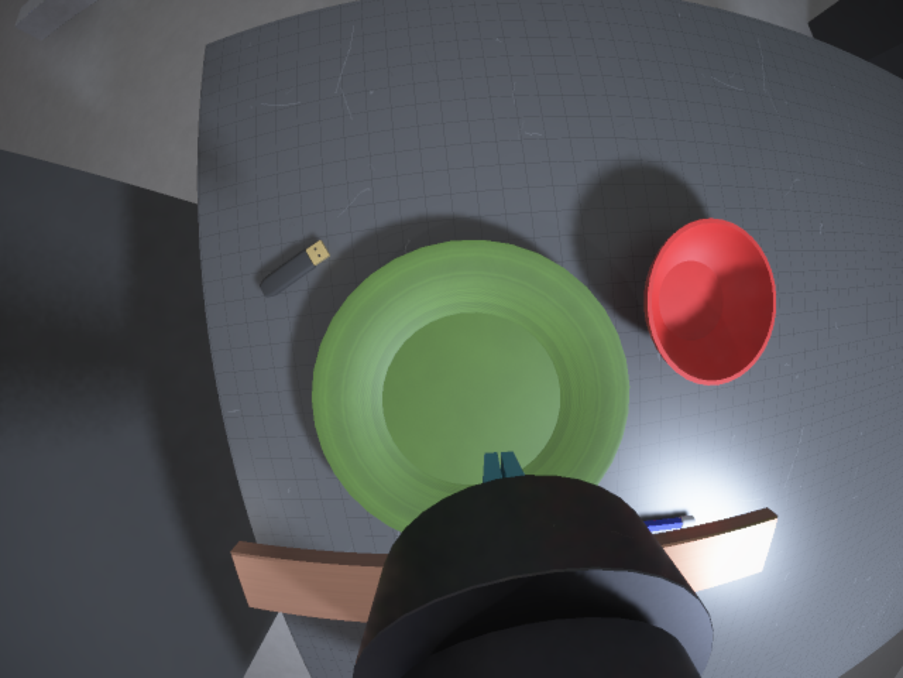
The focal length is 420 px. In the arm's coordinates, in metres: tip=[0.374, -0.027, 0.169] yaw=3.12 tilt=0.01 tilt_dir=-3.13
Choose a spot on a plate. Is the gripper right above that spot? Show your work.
Plate: at (466, 376)
Spot straight below the gripper: (481, 390)
Offset right in the image ~ -0.009 m
Offset up in the image ~ 0.009 m
Image right, in the arm's axes = (cos(yaw), sin(yaw)) = (cos(3.12), sin(3.12)) = (-1.000, 0.022)
Image up, in the arm's axes = (-sin(yaw), cos(yaw)) = (-0.022, -1.000)
Move = offset right * image right + offset up * image up = -0.009 * (-1.000, 0.022) + 0.009 * (-0.022, -1.000) = (0.009, -0.009) m
Target = tip + move = (0.374, -0.027) + (0.009, -0.009) = (0.383, -0.036) m
Distance to move = sqrt(0.009**2 + (-0.009)**2) = 0.013 m
Lined up (within 0.02 m)? 0.013 < 0.02, so yes
